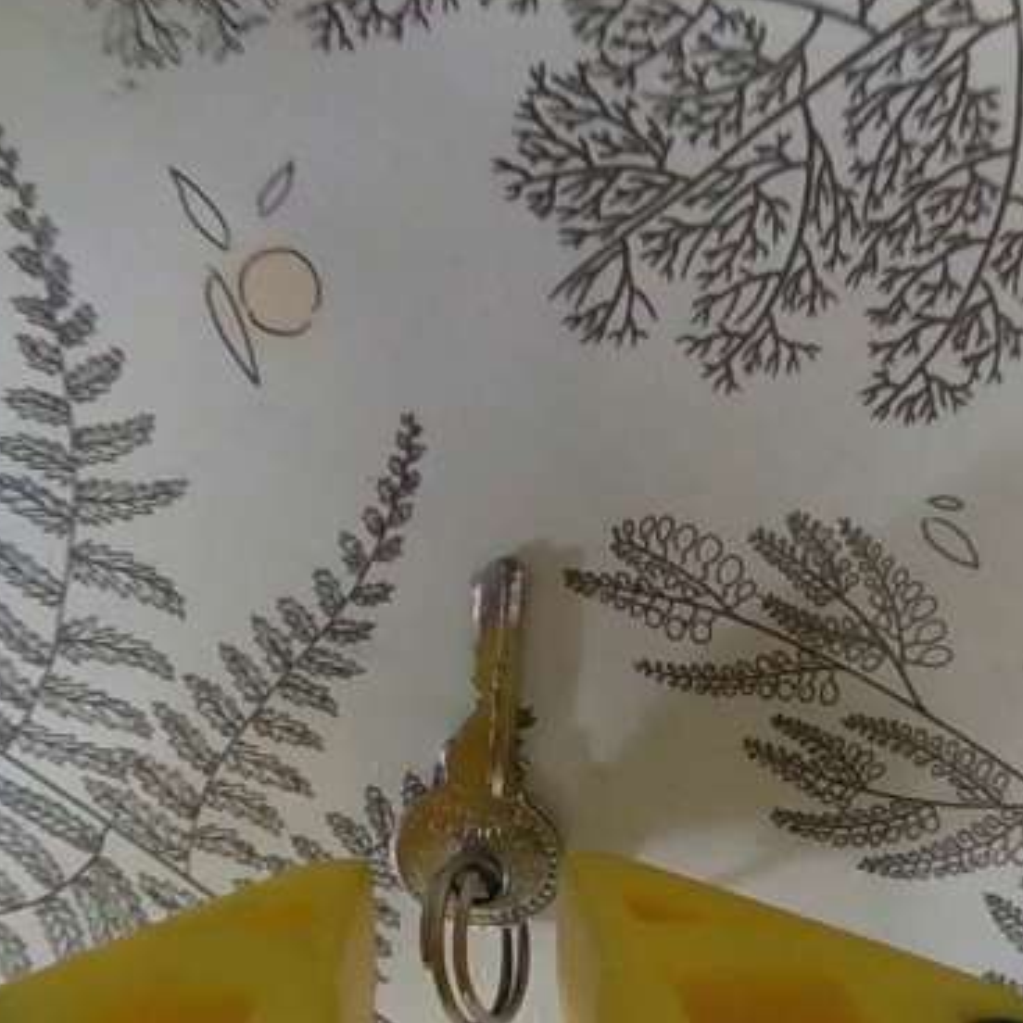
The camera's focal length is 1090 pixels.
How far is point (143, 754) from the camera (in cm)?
10.1
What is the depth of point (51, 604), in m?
0.099
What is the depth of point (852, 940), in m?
0.074
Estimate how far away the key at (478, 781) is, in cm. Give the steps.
Physical size ≈ 3.3 cm
Endpoints: (478, 576), (478, 924)
Size in pixels = 924 − 576 = 348 px
Depth = focal length × physical size / size in pixels = 1090 × 3.3 / 348 = 10.3 cm
